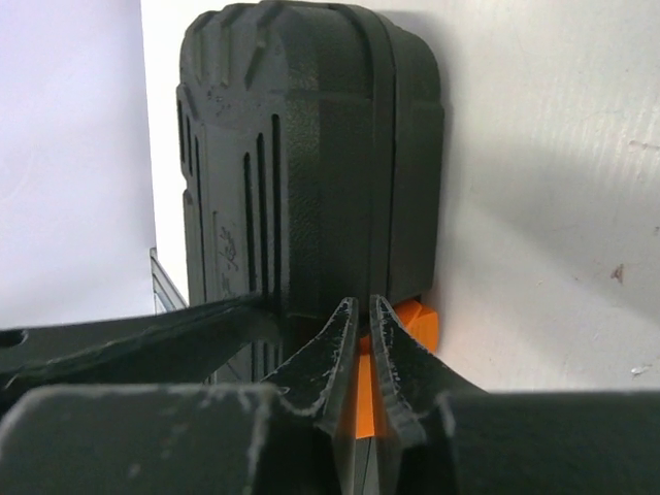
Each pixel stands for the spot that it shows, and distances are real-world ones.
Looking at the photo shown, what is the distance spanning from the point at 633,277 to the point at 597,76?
5.9 cm

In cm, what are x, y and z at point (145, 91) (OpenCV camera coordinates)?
(-24.9, -21.2, 62.0)

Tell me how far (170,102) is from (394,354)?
49.1cm

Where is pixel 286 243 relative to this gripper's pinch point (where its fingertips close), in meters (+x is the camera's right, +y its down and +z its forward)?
(-0.025, -0.020, 0.009)

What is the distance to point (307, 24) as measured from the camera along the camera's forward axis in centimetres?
14.1

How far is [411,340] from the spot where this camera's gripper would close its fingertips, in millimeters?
52

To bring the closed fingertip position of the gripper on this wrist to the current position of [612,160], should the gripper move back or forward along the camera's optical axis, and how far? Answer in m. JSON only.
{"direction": "back", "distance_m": 0.028}

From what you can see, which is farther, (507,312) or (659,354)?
(507,312)

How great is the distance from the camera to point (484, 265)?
165 millimetres

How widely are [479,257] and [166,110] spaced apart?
467 millimetres

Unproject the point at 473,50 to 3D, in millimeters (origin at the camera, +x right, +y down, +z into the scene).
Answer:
(51, -71, 155)

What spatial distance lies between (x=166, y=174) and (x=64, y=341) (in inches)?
18.03

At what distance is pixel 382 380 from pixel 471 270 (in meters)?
0.104

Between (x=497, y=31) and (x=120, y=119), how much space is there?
0.586 m

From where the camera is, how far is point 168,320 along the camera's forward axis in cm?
15.8

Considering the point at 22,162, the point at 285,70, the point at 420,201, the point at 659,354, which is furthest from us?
the point at 22,162

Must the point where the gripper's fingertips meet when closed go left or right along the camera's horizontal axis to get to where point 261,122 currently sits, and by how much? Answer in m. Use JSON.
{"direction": "left", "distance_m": 0.034}

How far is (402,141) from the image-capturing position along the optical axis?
0.517 feet

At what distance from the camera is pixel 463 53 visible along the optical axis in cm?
16.0

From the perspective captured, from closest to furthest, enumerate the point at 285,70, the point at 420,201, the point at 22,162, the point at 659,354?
the point at 659,354 < the point at 285,70 < the point at 420,201 < the point at 22,162

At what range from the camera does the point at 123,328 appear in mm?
147

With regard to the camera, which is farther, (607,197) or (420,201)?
(420,201)

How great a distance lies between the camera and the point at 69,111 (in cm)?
58.9

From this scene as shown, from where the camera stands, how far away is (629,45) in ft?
0.371

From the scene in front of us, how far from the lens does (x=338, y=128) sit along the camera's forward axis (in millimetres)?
145

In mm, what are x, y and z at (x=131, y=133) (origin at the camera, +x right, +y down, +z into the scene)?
(-270, -155, 624)

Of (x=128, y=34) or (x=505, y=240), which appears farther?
(x=128, y=34)
